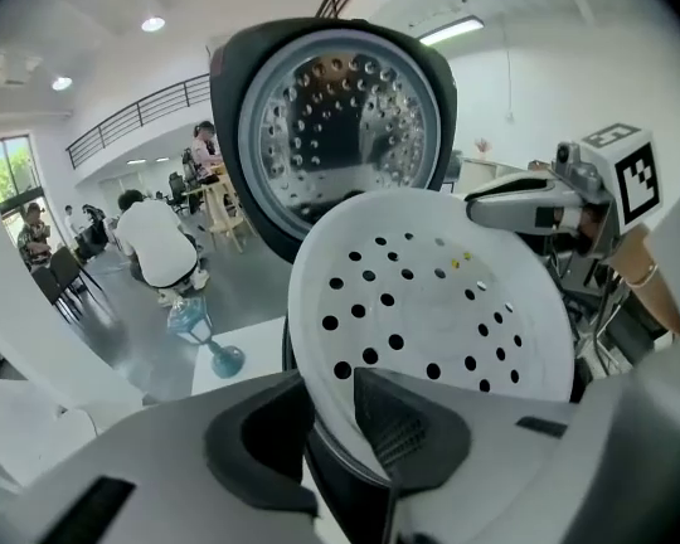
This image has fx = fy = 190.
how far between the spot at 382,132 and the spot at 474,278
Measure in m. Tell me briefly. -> Approximately 0.178 m.
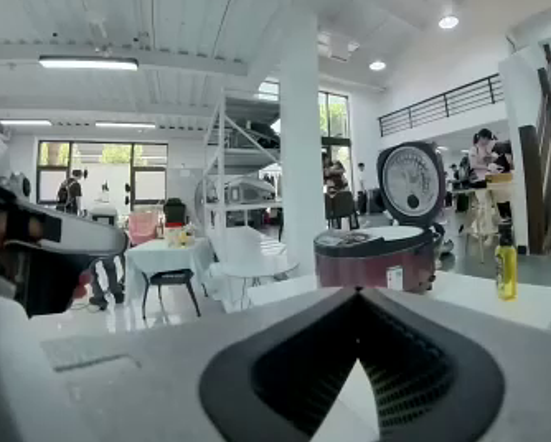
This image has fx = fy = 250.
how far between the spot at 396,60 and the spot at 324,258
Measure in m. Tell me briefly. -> Approximately 8.447 m.
